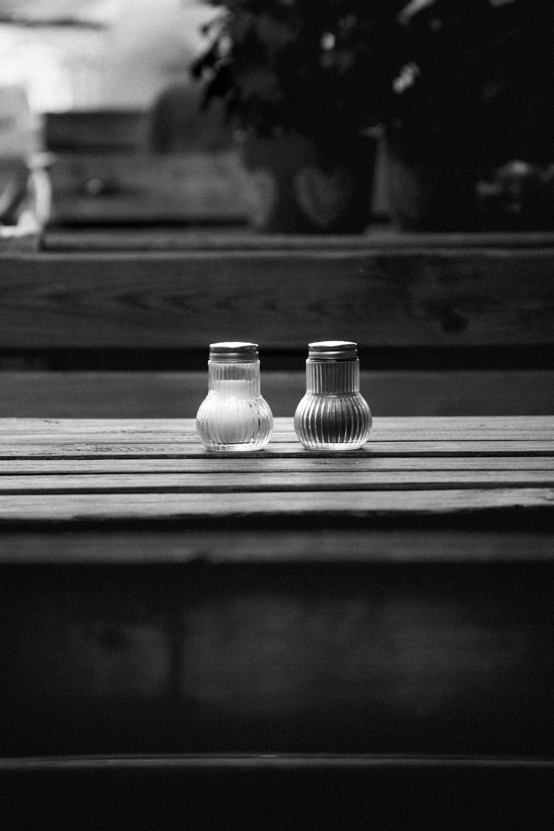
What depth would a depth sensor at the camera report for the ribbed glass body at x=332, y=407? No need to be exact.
1.2m

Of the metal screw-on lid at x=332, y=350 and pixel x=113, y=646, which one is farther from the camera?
pixel x=113, y=646

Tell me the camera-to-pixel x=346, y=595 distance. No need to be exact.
1.5m

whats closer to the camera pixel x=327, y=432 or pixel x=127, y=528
pixel x=127, y=528

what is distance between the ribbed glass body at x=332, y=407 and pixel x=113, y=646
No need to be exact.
0.4m

